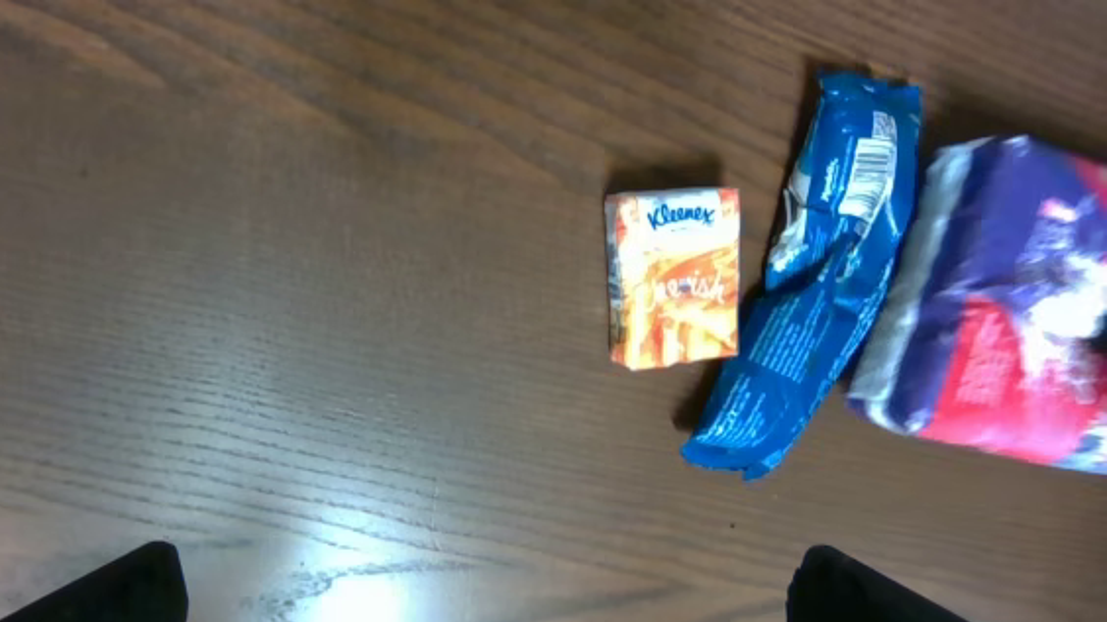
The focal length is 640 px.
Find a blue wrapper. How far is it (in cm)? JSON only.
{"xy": [852, 183], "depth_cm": 26.8}
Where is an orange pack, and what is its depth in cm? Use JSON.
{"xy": [672, 228], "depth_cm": 25.9}
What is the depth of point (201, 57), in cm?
24.2
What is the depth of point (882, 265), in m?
0.278
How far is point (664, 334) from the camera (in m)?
0.272
